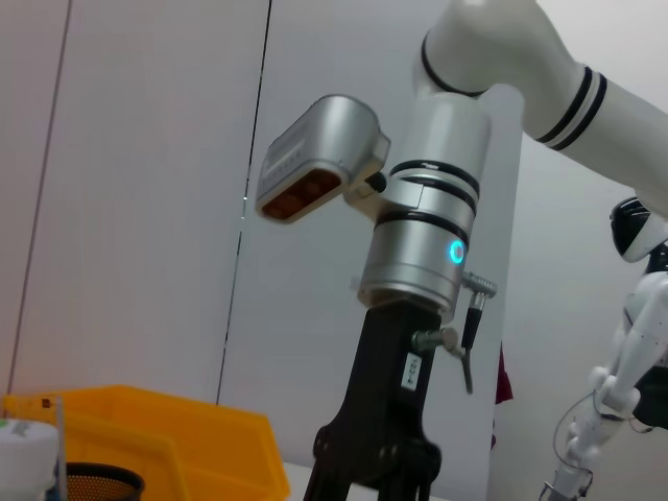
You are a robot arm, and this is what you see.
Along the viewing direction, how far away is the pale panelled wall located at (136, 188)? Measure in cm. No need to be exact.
Roughly 73 cm from the viewpoint.
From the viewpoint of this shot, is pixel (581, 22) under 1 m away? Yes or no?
no
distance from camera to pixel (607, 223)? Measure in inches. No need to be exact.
Depth: 93 in.
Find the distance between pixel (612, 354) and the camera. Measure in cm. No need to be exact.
210 cm from the camera.
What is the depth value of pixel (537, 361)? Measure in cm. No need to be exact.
It's roughly 237 cm from the lens.
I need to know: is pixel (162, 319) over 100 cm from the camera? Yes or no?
no
